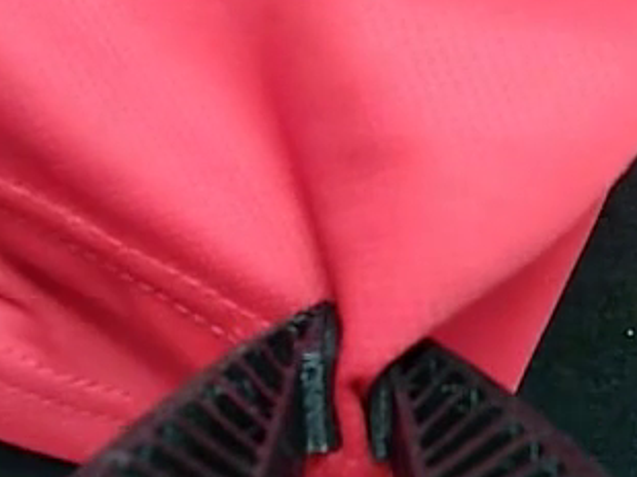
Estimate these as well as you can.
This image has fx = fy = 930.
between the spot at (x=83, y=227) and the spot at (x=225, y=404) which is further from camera The spot at (x=83, y=227).
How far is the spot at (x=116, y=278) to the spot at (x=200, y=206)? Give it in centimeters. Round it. 2 cm.
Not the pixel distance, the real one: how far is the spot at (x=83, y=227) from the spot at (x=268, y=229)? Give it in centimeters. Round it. 3 cm.
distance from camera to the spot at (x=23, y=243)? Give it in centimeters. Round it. 15 cm.
